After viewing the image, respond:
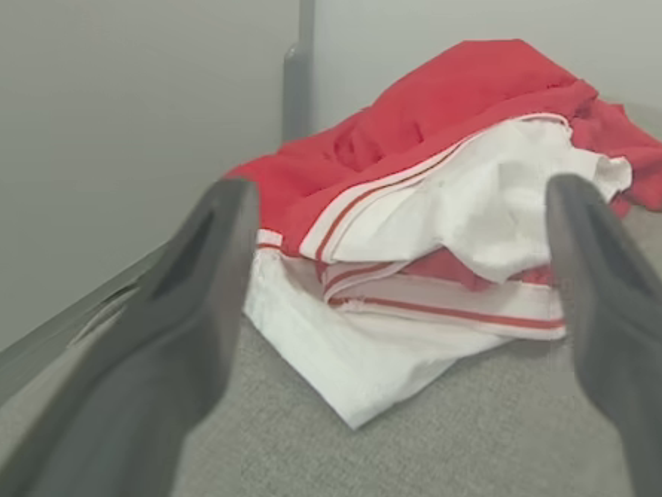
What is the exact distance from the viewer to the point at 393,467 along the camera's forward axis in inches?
10.73

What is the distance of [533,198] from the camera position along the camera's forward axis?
301 millimetres

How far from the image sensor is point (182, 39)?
0.769 meters

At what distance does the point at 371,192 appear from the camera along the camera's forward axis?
32.8 centimetres

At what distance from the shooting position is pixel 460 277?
30.0 cm

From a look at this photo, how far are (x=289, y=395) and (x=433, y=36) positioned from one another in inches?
24.41

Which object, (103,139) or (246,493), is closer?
(246,493)

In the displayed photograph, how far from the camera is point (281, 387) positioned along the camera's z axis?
30.5 cm

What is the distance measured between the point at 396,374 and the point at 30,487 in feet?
0.740

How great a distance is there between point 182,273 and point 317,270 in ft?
0.798

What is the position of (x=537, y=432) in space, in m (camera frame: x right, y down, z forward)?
(0.078, 0.069, 0.278)

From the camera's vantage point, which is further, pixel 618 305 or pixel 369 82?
pixel 369 82

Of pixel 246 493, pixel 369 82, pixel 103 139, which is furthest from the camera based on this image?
pixel 369 82

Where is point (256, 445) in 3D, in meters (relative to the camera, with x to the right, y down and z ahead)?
(-0.027, 0.072, 0.286)

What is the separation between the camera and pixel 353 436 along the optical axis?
0.284 metres

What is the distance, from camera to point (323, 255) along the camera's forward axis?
31.5cm

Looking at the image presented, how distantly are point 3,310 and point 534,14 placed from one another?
0.606m

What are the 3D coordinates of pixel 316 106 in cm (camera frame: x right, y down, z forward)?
(-2.3, -19.7, 99.7)

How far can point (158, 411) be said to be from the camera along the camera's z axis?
78mm

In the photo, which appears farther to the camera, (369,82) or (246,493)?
(369,82)

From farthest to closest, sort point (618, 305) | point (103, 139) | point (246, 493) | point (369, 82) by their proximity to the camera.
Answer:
point (369, 82) > point (103, 139) > point (246, 493) > point (618, 305)

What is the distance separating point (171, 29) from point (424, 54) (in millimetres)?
289
